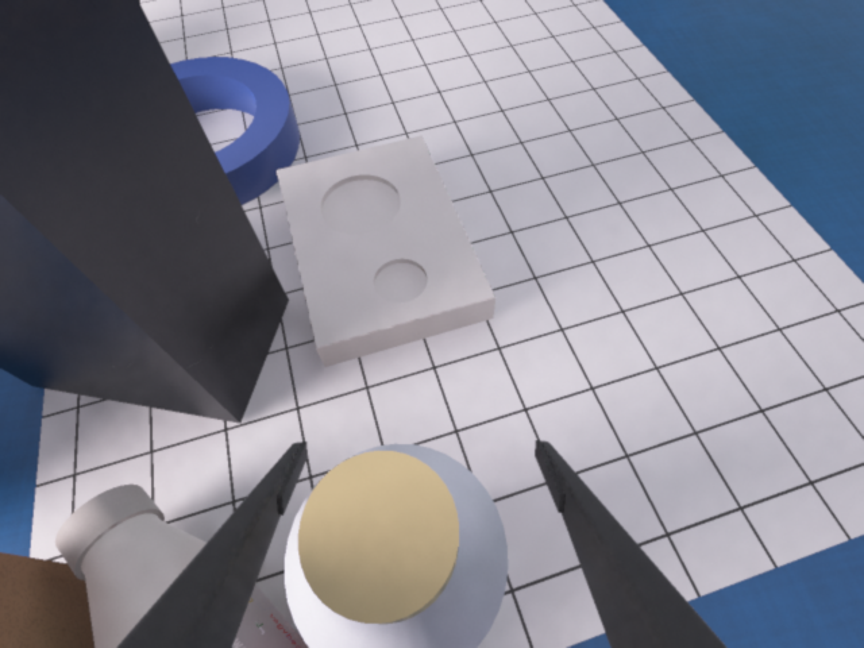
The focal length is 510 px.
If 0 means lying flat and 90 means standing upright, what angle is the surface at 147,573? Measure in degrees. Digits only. 27
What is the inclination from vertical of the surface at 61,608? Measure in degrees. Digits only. 0
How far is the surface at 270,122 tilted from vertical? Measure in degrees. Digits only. 90
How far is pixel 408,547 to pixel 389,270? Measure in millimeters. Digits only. 165
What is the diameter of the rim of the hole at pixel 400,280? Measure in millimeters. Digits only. 25
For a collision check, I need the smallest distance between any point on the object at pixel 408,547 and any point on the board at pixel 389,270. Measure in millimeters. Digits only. 69
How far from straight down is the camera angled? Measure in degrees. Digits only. 31
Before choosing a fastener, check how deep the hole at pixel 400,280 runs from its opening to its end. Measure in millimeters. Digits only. 3
